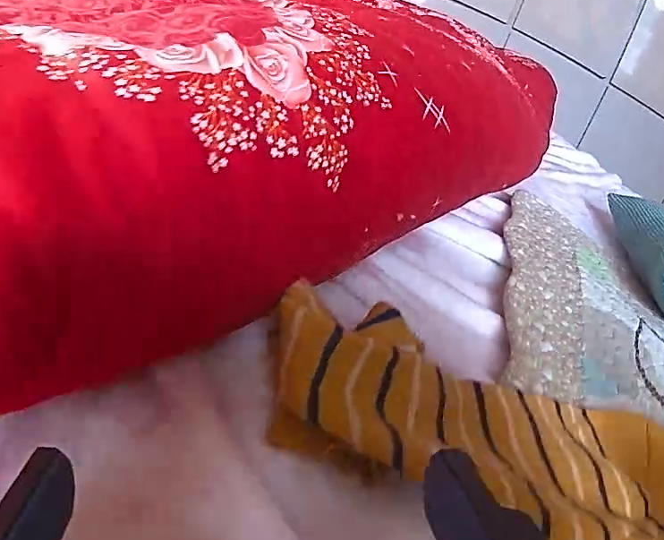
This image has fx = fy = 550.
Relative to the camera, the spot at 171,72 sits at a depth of 24.9 centimetres.
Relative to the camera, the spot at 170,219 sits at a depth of 22.0 centimetres.
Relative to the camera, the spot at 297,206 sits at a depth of 28.8 centimetres.
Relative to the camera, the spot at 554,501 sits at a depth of 29.7 centimetres.
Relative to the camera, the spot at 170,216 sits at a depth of 22.0 centimetres.
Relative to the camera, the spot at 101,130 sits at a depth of 20.1 centimetres.
